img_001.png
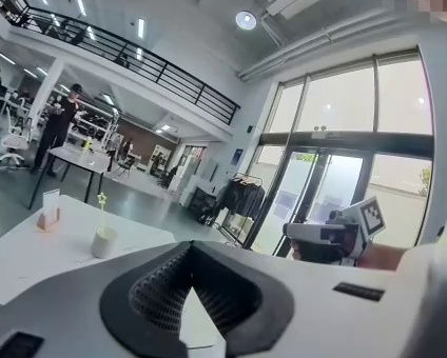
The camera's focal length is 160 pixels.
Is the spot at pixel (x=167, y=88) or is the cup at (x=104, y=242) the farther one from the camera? The spot at pixel (x=167, y=88).
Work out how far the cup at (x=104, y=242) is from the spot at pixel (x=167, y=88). Roughly 14.1 feet.
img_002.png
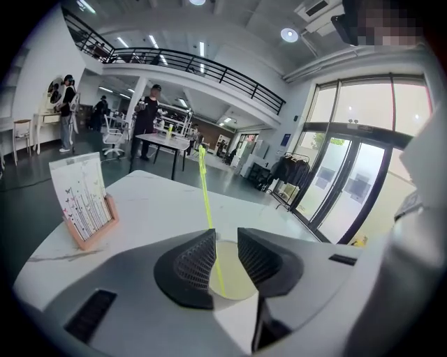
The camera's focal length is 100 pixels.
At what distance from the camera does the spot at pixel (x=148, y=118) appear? Roughly 5.3 feet.
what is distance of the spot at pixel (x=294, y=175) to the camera Roughly 7.9 feet.
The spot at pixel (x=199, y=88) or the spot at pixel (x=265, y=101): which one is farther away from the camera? The spot at pixel (x=265, y=101).
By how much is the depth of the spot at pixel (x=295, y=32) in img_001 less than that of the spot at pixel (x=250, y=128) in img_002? 5.6 feet.
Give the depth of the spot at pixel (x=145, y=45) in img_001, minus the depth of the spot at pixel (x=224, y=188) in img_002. 7.6 feet.
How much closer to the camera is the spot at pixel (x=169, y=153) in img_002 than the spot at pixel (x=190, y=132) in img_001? 6.3 feet.
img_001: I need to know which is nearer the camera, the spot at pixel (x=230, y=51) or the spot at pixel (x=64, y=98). The spot at pixel (x=64, y=98).
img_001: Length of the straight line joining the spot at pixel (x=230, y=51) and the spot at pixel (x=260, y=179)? Roughly 13.8 feet.
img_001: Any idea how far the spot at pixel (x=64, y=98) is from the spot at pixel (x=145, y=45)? Roughly 18.5 feet.
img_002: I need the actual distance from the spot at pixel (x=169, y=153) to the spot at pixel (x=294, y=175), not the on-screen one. Roughly 12.8 feet.
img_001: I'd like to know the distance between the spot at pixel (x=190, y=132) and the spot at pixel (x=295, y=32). Roughly 14.6 feet.
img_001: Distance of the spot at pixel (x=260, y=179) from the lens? Roughly 10.7 feet.
